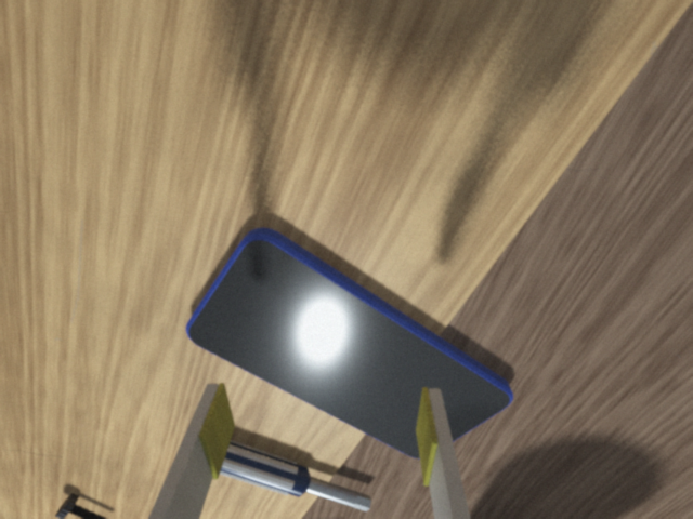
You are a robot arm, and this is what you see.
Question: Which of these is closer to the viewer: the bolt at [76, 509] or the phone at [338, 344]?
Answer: The phone

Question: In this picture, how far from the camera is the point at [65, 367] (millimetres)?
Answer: 191 millimetres

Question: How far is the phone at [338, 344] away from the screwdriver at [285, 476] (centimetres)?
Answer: 10.3 centimetres

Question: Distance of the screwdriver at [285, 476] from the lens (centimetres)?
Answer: 20.8 centimetres

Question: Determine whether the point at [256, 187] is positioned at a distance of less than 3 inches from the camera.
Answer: Nope

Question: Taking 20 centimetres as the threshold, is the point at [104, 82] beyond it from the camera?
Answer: Nope

